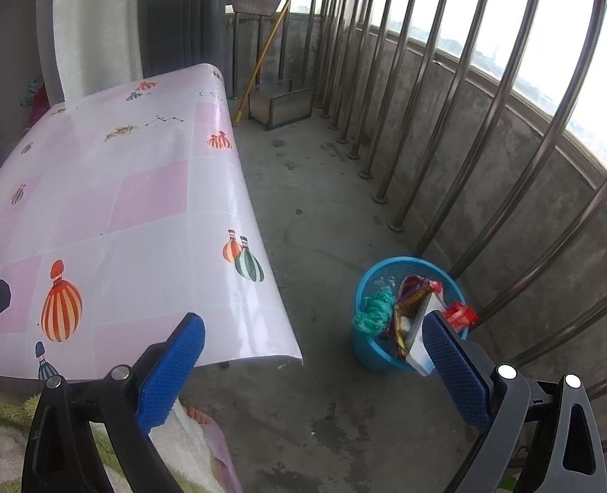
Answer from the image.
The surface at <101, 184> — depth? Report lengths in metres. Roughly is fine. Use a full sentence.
The camera is separated from the surface at <101, 184> by 0.25 metres.
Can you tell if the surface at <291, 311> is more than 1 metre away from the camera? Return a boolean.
False
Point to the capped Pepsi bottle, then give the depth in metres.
I can't tell, because I don't see any capped Pepsi bottle.
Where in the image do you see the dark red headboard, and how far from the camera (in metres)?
I can't find the dark red headboard in this picture.
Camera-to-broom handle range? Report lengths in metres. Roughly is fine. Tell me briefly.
The depth of the broom handle is 1.07 metres.
